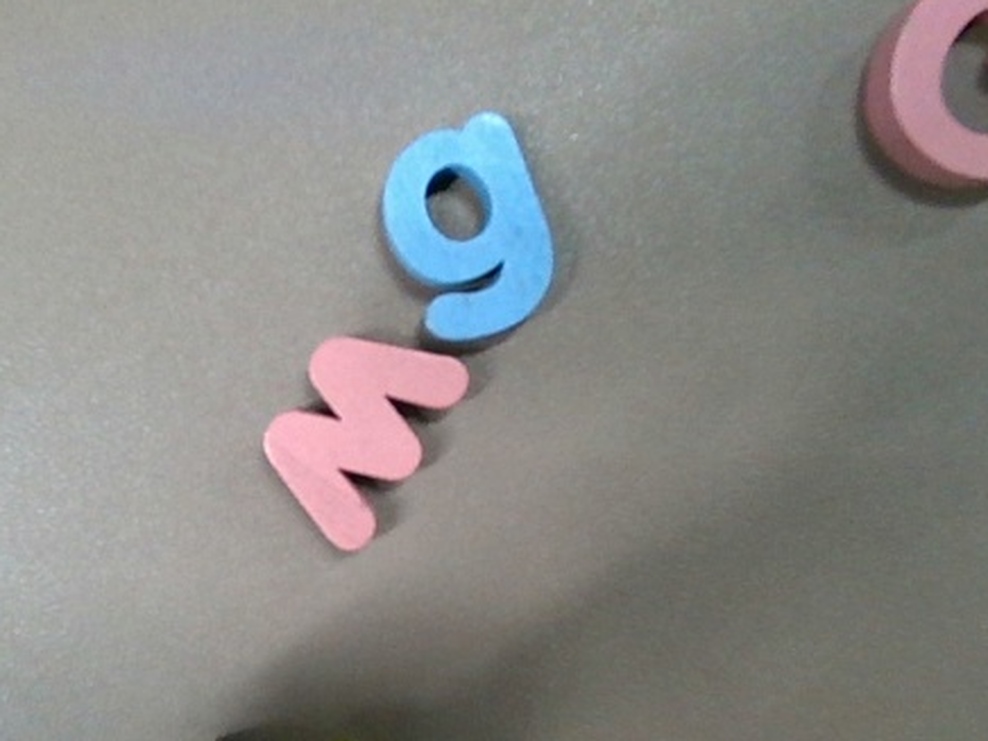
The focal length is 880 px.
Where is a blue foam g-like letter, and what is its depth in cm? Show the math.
Position in the image: (508, 254)
Opposite edges: (431, 131), (504, 331)
Span in pixels = √((504 - 431)² + (331 - 131)²) = 213 px
Real span ≈ 3.3 cm
Depth = focal length · real span / span in pixels = 880 · 3.3 / 213 = 13.6 cm
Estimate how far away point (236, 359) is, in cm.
14.9
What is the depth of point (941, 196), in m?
0.14
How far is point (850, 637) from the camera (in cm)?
15.2
